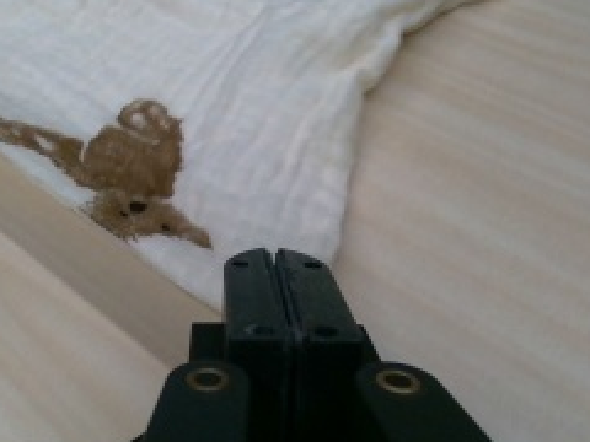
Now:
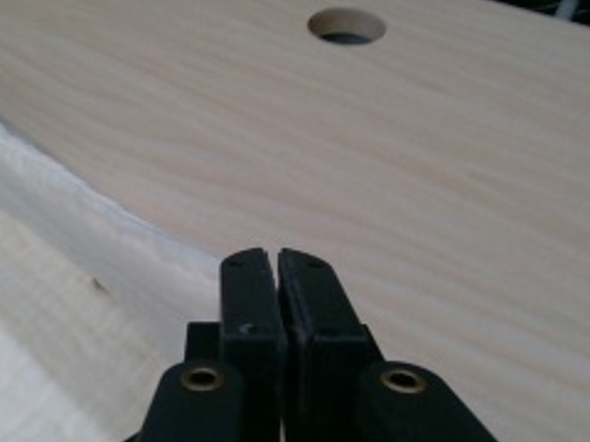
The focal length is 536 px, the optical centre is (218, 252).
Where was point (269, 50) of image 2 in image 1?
out of view
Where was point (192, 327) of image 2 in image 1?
on the gripper
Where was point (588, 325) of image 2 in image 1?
out of view
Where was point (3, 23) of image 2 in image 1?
out of view
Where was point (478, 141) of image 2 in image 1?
out of view
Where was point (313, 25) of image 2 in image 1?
out of view
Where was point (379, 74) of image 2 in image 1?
out of view
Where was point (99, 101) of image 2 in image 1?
out of view
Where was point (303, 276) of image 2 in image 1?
on the gripper
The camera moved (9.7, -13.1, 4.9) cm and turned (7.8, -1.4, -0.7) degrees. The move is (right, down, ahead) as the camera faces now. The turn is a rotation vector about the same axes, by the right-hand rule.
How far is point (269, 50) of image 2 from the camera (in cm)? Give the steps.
In image 1: out of view, so can't triangulate
Estimated depth ≈ 32.6 cm
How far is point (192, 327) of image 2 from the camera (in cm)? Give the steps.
In image 1: it moves with the camera, so can't triangulate
Estimated depth ≈ 8.9 cm
